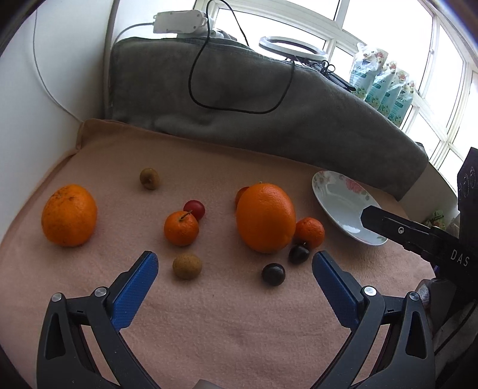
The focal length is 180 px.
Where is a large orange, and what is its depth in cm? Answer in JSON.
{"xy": [264, 212], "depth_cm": 17.6}
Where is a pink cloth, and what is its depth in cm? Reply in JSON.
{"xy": [228, 330], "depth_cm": 13.1}
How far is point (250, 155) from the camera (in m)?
0.334
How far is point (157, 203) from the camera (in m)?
0.217
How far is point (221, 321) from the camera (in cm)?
13.6
